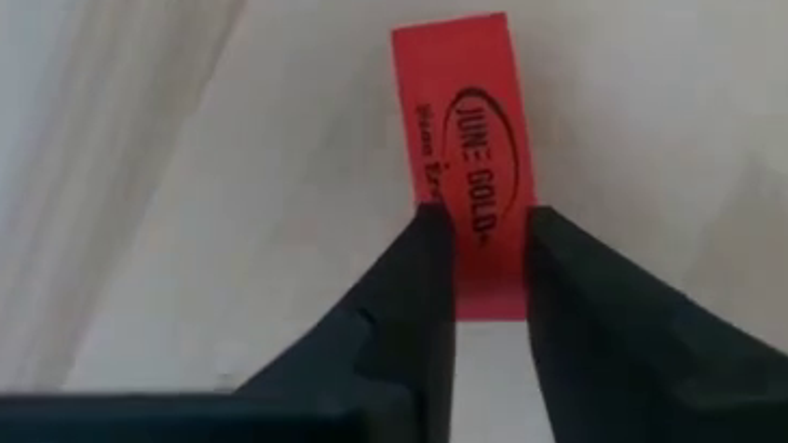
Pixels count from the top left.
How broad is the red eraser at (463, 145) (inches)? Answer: 0.7in.
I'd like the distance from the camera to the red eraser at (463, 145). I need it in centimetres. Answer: 9.8cm.
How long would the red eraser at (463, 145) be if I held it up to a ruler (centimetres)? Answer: 4.3cm.
